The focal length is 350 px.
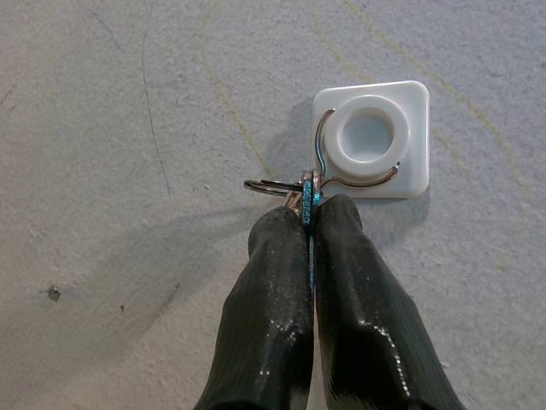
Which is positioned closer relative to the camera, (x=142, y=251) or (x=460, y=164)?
(x=460, y=164)

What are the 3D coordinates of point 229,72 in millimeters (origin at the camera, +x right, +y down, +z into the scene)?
(-18, -55, 150)

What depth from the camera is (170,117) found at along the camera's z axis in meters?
0.159

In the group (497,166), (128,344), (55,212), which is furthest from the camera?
(55,212)

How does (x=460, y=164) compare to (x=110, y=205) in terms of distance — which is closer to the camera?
(x=460, y=164)

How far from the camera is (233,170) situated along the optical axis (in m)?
0.143

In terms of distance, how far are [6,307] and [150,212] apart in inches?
4.04

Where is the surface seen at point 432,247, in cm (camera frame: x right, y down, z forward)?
(5.4, 1.7, 11.4)

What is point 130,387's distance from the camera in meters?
0.148

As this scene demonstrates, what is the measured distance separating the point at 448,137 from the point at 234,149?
81 millimetres

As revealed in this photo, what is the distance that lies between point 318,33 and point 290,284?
11.0cm

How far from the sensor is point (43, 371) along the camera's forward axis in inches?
6.55

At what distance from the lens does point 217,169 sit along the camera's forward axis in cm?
14.6

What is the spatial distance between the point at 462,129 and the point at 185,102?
113 mm

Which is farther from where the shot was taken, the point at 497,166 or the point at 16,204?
the point at 16,204

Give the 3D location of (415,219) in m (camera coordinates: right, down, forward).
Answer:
(0.049, 0.007, 0.116)

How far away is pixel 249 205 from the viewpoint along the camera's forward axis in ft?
0.452

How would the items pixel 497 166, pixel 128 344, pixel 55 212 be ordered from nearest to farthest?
pixel 497 166
pixel 128 344
pixel 55 212

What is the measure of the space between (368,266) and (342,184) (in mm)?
56

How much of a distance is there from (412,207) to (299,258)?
0.062 meters

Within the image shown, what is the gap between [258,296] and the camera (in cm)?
6.2

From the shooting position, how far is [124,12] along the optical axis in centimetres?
17.6

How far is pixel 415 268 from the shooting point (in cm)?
11.4
